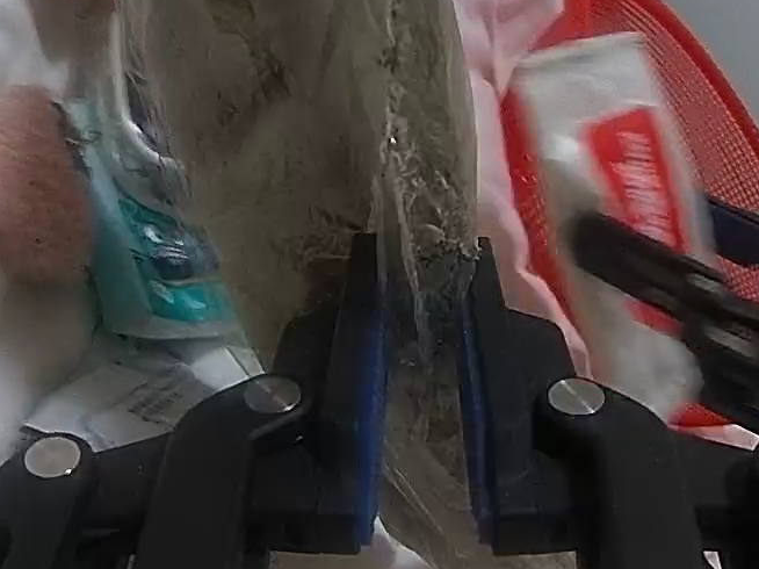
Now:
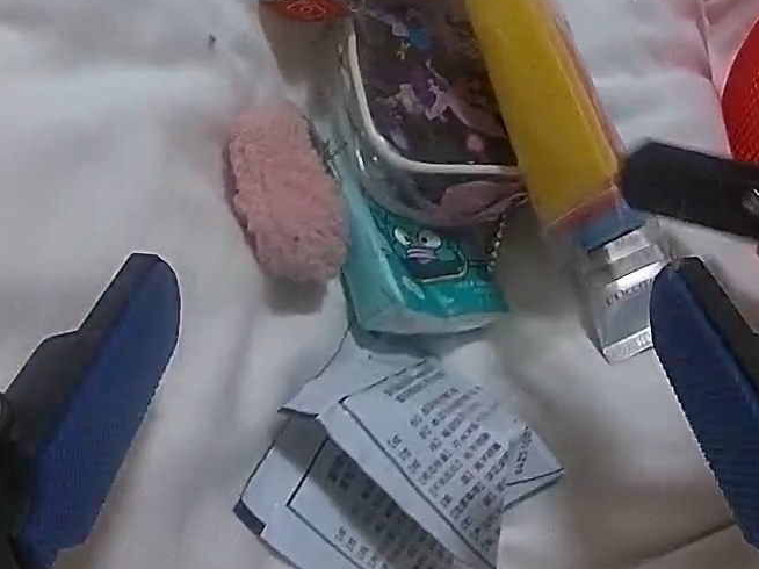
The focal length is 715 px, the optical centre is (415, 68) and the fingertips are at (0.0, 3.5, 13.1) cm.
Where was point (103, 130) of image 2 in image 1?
out of view
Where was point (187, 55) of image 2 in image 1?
out of view
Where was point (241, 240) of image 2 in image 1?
out of view
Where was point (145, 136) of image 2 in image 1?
out of view
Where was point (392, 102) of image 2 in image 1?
[150, 90]
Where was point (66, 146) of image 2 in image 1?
out of view
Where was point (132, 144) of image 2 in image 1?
out of view
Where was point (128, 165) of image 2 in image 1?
out of view
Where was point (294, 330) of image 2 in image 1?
[36, 335]
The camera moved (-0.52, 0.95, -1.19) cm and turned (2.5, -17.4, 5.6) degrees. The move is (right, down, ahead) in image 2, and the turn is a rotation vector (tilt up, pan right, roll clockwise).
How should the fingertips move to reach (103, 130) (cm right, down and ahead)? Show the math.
Match in image 1: out of view, so can't triangulate
Depth by eye ≈ 15.4 cm
Right of the camera ≈ -7.2 cm
Down from the camera ≈ 1.4 cm
Offset = (right, down, depth) − fingertips = (-7.2, 1.4, 15.4) − (0.0, 3.5, 13.1) = (-7.2, -2.1, 2.3) cm
Between the fingers? no
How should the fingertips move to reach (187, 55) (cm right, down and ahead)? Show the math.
Match in image 1: out of view, so can't triangulate
Depth by eye ≈ 18.7 cm
Right of the camera ≈ -6.2 cm
Down from the camera ≈ -0.4 cm
Offset = (right, down, depth) − fingertips = (-6.2, -0.4, 18.7) − (0.0, 3.5, 13.1) = (-6.2, -3.9, 5.6) cm
Between the fingers? no
